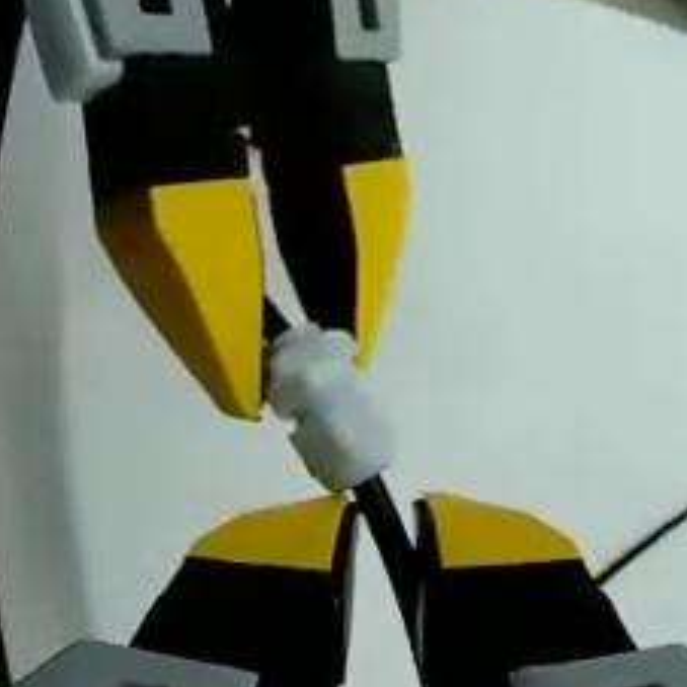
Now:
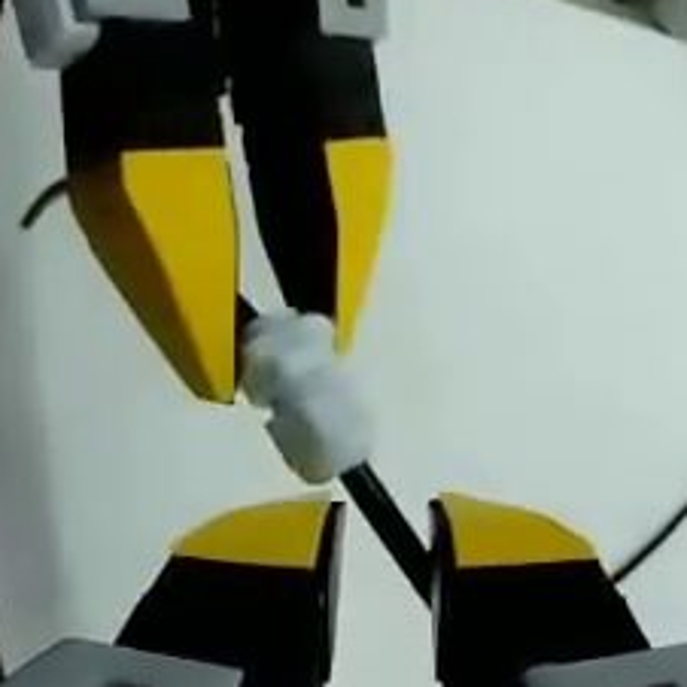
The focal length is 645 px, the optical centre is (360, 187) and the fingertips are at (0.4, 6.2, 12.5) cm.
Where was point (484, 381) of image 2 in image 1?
[501, 392]
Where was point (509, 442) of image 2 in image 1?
[522, 452]
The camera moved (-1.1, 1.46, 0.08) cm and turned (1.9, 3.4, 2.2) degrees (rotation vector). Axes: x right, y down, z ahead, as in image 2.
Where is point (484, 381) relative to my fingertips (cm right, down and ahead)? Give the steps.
Same point in image 1: (501, 392)
Lens distortion: small
With the camera's turn undone = (501, 392) rotated by (-1.9, -3.4, -2.2) degrees = (471, 408)
Parallax in y = 408 - 381 = 27 px
Pixels from centre = 408 - 187 = 221 px
Depth = (focal length * move down - pixels from centre * move ahead) / parallax = (645 * 1.46 - 221 * 0.08) / 27 = (941.7 - 17.68) / 27 = 924.02 / 27 = 34.2 cm
Right of the camera: about 6.9 cm
Down from the camera: about 10.8 cm
Offset = (right, down, depth) - fingertips = (6.9, 10.8, 34.2) - (0.4, 6.2, 12.5) = (6.5, 4.6, 21.7) cm
Would closing now pinch that exact spot? no
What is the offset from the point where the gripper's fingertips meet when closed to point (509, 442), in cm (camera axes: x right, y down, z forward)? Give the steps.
Same point in image 1: (522, 452)
Lens distortion: too large to triangulate
Depth by eye: about 32.5 cm
Right of the camera: about 8.1 cm
Down from the camera: about 13.9 cm
Offset = (right, down, depth) - fingertips = (8.1, 13.9, 32.5) - (0.4, 6.2, 12.5) = (7.7, 7.7, 20.0) cm
Would closing now pinch that exact spot? no
